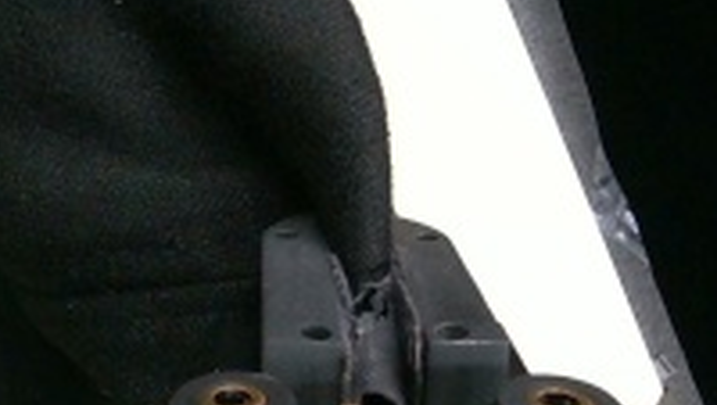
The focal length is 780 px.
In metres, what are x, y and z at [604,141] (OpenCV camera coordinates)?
(0.420, -0.103, 1.397)

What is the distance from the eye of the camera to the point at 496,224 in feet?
1.882

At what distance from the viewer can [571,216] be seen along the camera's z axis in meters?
0.618

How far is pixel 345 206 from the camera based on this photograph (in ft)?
0.368

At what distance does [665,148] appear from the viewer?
129.3 cm

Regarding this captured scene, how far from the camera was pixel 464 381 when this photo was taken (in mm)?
84

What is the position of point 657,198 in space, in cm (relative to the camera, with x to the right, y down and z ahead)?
(48.4, -0.4, 132.1)

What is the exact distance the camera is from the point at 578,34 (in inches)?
55.74

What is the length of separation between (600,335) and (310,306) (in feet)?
1.802

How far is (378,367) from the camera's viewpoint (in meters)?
0.094

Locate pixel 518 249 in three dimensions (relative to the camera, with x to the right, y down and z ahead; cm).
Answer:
(11.4, 3.5, 57.9)

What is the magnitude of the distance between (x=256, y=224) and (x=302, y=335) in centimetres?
5.4

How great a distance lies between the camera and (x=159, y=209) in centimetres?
13.5

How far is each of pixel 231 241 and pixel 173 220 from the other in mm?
11

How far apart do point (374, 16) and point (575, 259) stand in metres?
0.237

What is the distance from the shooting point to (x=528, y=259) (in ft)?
1.907
